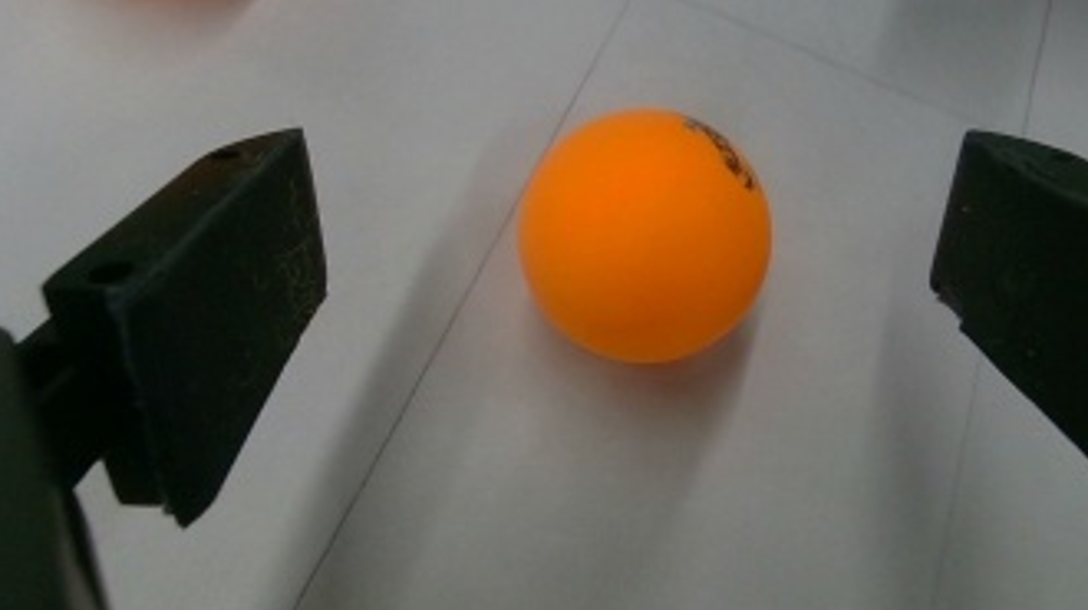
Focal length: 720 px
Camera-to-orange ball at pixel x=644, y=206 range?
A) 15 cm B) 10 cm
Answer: B
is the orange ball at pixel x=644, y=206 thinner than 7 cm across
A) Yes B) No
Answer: A
